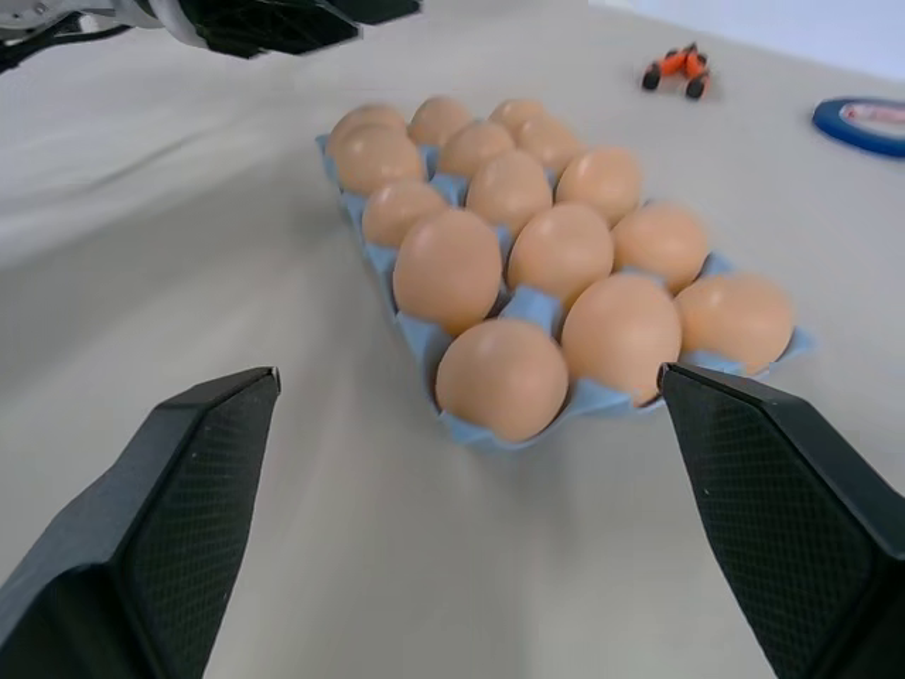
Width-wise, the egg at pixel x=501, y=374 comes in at 3.9 cm.
